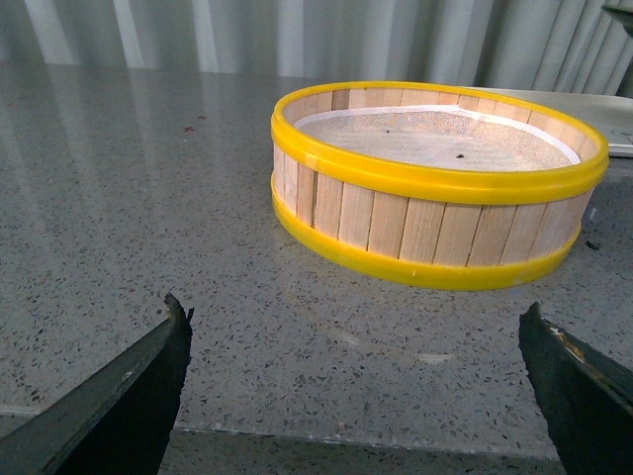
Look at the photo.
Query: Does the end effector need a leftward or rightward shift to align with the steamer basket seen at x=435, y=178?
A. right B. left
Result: A
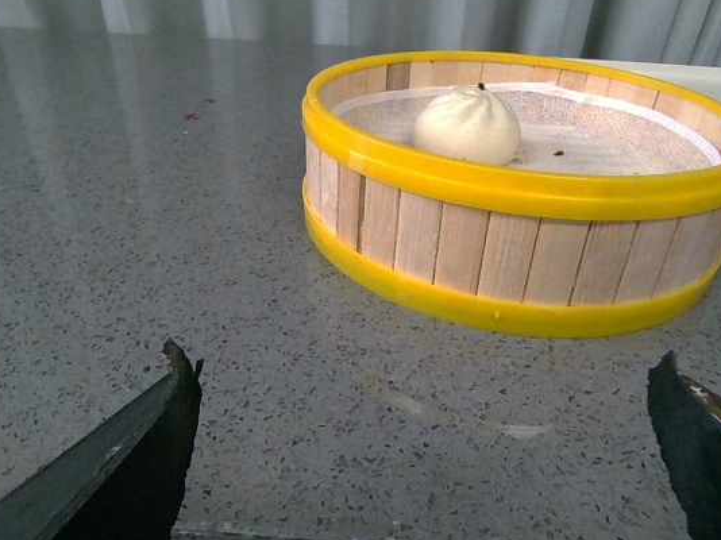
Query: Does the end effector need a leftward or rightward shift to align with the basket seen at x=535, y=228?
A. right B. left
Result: A
